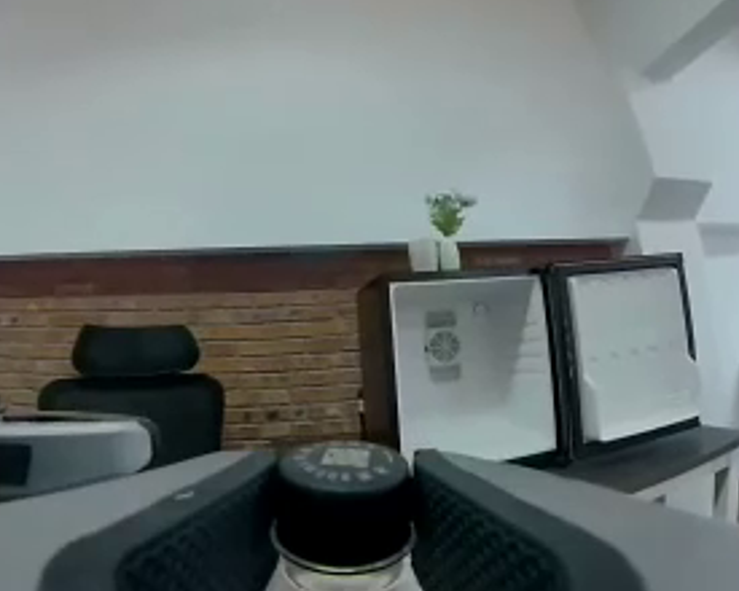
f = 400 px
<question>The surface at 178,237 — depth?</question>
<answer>1299 mm from the camera.</answer>
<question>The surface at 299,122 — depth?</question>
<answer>1416 mm from the camera.</answer>
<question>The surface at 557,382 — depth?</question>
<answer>925 mm from the camera.</answer>
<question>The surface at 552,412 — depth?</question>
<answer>936 mm from the camera.</answer>
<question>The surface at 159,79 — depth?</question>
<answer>1337 mm from the camera.</answer>
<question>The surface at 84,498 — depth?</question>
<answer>69 mm from the camera.</answer>
